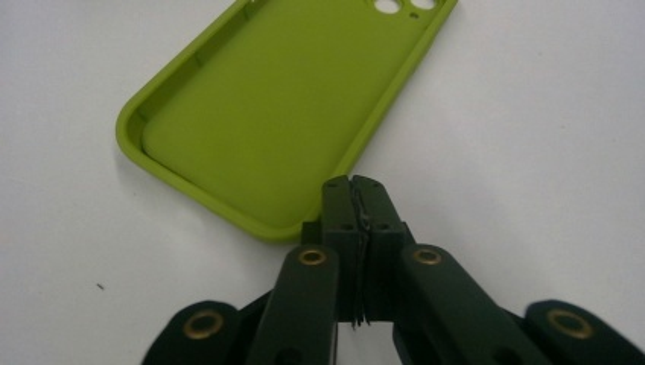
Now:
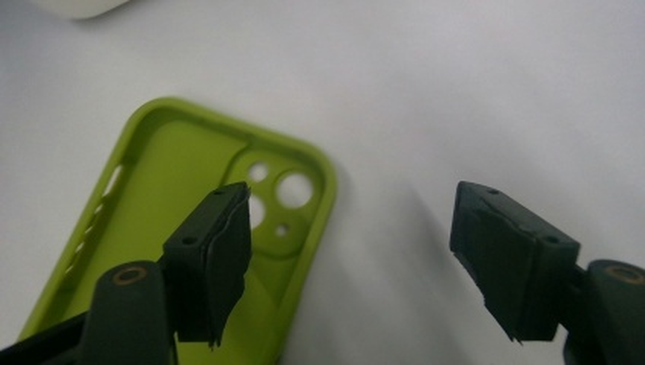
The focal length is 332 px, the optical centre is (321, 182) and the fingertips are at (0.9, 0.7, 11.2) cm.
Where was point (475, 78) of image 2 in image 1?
out of view
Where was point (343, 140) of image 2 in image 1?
out of view
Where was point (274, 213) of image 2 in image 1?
[407, 7]
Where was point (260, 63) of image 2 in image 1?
out of view
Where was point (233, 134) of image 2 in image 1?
out of view
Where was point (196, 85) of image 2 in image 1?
out of view
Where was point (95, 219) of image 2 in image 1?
[249, 3]
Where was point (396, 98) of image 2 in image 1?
out of view
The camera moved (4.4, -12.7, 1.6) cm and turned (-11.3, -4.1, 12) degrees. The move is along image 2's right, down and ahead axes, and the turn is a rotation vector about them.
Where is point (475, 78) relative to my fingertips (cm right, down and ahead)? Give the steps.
Same point in image 1: out of view, so can't triangulate
Estimated depth ≈ 12.7 cm
Right of the camera = (x - centre x) * depth / focal length = (475 - 321) * 12.7 / 332 = 5.9 cm
Down from the camera = (y - centre y) * depth / focal length = (78 - 182) * 12.7 / 332 = -4.0 cm
Offset = (right, down, depth) - fingertips = (5.9, -4.0, 12.7) - (0.9, 0.7, 11.2) = (5.0, -4.7, 1.5) cm
Would the fingertips close on that exact spot? no
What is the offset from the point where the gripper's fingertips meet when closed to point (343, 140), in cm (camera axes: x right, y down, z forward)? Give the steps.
Same point in image 1: out of view, so can't triangulate
Estimated depth ≈ 12.5 cm
Right of the camera = (x - centre x) * depth / focal length = (343 - 321) * 12.5 / 332 = 0.8 cm
Down from the camera = (y - centre y) * depth / focal length = (140 - 182) * 12.5 / 332 = -1.6 cm
Offset = (right, down, depth) - fingertips = (0.8, -1.6, 12.5) - (0.9, 0.7, 11.2) = (-0.1, -2.3, 1.3) cm
Would the fingertips close on that exact spot? no
